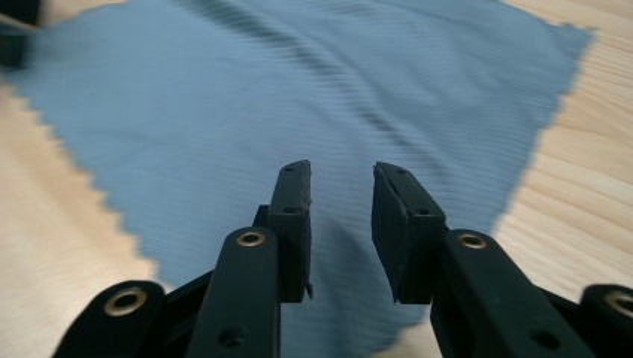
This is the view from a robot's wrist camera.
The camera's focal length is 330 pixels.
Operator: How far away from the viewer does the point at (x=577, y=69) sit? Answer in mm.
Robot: Somewhere near 166 millimeters.
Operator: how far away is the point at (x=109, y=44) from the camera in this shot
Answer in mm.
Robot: I'd say 182 millimeters.
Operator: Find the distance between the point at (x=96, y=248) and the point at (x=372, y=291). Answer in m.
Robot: Close to 0.10 meters.
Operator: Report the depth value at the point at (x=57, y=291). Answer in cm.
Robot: Around 11 centimeters.
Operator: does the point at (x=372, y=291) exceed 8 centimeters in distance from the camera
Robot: yes
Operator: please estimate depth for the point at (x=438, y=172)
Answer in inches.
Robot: Roughly 5 inches from the viewpoint.
